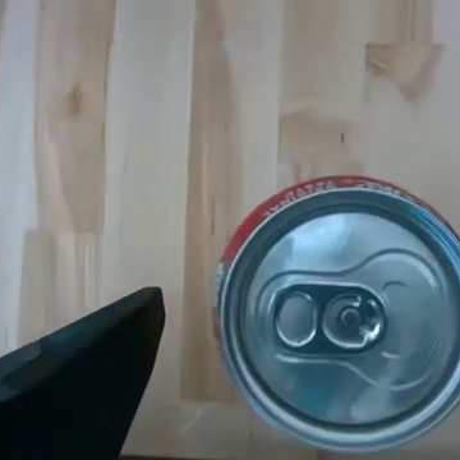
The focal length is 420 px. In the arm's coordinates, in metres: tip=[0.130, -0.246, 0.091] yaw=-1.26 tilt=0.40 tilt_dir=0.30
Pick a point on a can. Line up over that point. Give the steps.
Can: pixel (349, 306)
Going straight down, the gripper lands at: (319, 306)
Error right in the picture ≈ 0.005 m
Error up in the picture ≈ 0.003 m
Picture right, in the arm's axes = (cos(yaw), sin(yaw)) = (cos(-1.26), sin(-1.26)) = (0.306, -0.952)
Picture up, in the arm's axes = (-sin(yaw), cos(yaw)) = (0.952, 0.306)
Move = error right × picture right + error up × picture up = 0.005 × (0.306, -0.952) + 0.003 × (0.952, 0.306) = (0.004, -0.004) m
New position = tip + move = (0.130, -0.246) + (0.004, -0.004) = (0.134, -0.250) m
Distance to move = √(0.004² + (-0.004)²) = 0.006 m
Lined up before moving (within 0.02 m)? 0.006 < 0.02, so yes
